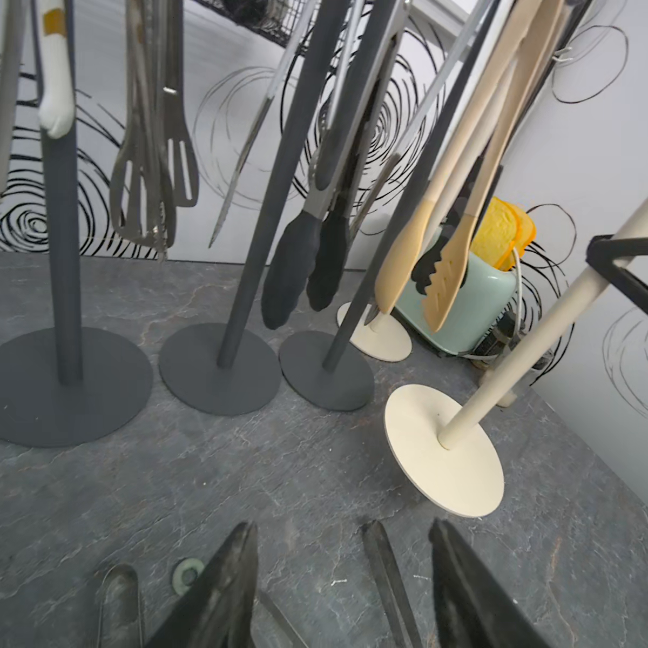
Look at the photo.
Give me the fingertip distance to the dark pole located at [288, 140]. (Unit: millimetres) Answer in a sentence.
Measured from the fingertips, the dark pole located at [288, 140] is 276 mm away.
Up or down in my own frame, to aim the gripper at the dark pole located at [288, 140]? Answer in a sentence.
To aim directly at the dark pole located at [288, 140], the end effector must shift, in its own frame, up.
